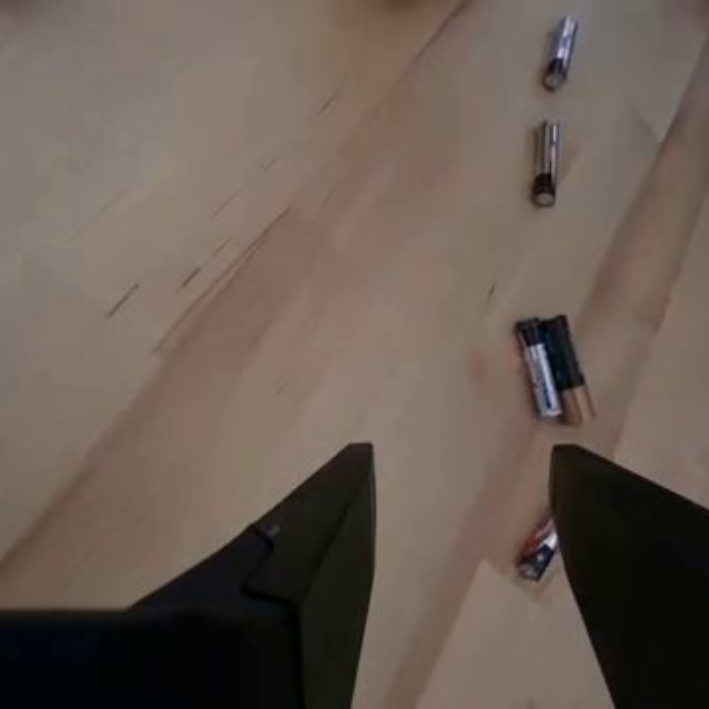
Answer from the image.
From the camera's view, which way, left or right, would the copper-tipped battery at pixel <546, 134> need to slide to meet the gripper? left
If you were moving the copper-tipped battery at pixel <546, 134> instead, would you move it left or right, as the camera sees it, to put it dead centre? left
